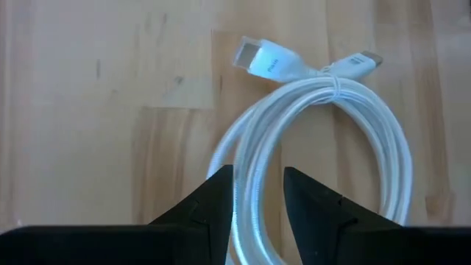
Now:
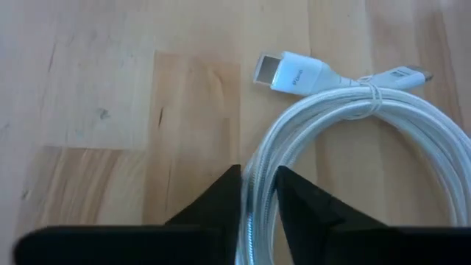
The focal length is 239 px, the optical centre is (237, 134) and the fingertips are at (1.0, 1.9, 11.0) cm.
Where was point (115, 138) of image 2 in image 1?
[190, 100]
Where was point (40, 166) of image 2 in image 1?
[141, 124]
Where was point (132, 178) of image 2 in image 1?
[205, 130]
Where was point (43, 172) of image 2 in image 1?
[143, 129]
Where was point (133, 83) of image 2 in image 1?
[198, 56]
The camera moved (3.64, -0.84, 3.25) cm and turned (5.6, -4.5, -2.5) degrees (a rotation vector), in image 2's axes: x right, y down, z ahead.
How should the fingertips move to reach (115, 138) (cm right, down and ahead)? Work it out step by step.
Same point in image 1: (190, 100)
Lens distortion: small
Corrected for the turn = (190, 100) rotated by (-5.6, 4.5, 2.5) degrees = (211, 122)
Parallax in x = 211 - 115 = 96 px
Pixels from centre = 211 - 237 = -26 px
Depth = (focal length * move right - pixels from centre * move ahead) / parallax = (239 * 3.64 - (-26) * 3.25) / 96 = (869.96 - (-84.5)) / 96 = 954.46 / 96 = 9.9 cm
Right of the camera = (x - centre x) * depth / focal length = (115 - 237) * 9.9 / 239 = -5.1 cm
Down from the camera = (y - centre y) * depth / focal length = (138 - 134) * 9.9 / 239 = 0.2 cm
Offset = (right, down, depth) - fingertips = (-5.1, 0.2, 9.9) - (1.0, 1.9, 11.0) = (-6.1, -1.7, -1.1) cm
Between the fingers? no
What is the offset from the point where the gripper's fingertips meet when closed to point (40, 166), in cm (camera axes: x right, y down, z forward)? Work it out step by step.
Same point in image 1: (141, 124)
Lens distortion: small
Corrected for the turn = (141, 124) rotated by (-5.6, 4.5, 2.5) degrees = (162, 144)
Parallax in x = 162 - 40 = 122 px
Pixels from centre = 162 - 237 = -75 px
Depth = (focal length * move right - pixels from centre * move ahead) / parallax = (239 * 3.64 - (-75) * 3.25) / 122 = (869.96 - (-243.75)) / 122 = 1113.71 / 122 = 9.1 cm
Right of the camera = (x - centre x) * depth / focal length = (40 - 237) * 9.1 / 239 = -7.5 cm
Down from the camera = (y - centre y) * depth / focal length = (166 - 134) * 9.1 / 239 = 1.2 cm
Offset = (right, down, depth) - fingertips = (-7.5, 1.2, 9.1) - (1.0, 1.9, 11.0) = (-8.5, -0.7, -1.9) cm
Between the fingers? no
